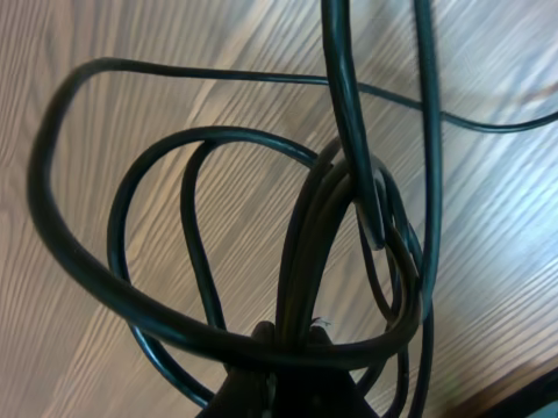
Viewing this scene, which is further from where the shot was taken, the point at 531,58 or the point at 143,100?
the point at 143,100

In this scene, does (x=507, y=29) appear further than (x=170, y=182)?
No

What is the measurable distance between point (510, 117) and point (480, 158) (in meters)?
0.03

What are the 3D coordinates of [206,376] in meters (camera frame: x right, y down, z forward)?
(-0.079, 0.183, 0.415)

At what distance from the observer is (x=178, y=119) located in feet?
0.95

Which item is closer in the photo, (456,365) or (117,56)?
(117,56)

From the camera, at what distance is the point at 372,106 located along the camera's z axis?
252 mm

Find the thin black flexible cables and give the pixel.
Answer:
(78, 261)

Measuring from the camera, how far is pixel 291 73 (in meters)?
0.26

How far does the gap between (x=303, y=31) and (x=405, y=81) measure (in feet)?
0.24

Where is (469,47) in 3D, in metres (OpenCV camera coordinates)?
(0.116, -0.099, 0.224)

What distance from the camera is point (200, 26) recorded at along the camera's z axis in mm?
256

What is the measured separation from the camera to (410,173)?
0.873ft

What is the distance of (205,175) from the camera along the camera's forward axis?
305 mm

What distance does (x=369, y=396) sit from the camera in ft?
1.22

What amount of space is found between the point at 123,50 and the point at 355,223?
8.38 inches

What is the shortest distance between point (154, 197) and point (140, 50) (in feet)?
0.38

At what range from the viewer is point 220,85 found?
27.1 centimetres
